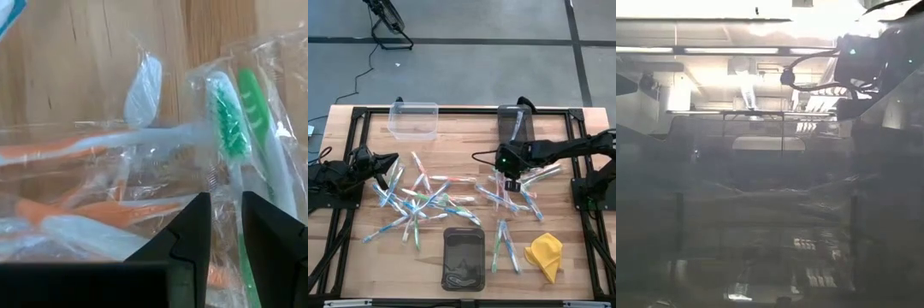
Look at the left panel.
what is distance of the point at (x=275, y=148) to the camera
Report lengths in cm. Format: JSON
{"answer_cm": 11.8}

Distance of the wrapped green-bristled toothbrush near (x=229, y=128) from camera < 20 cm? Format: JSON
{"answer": true}

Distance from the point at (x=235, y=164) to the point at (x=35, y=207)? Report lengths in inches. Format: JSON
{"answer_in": 3.2}

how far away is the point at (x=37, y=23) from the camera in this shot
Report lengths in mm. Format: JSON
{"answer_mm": 138}

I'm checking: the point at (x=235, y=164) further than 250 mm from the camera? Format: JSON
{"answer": false}

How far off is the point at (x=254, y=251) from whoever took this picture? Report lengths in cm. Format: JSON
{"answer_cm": 8.3}

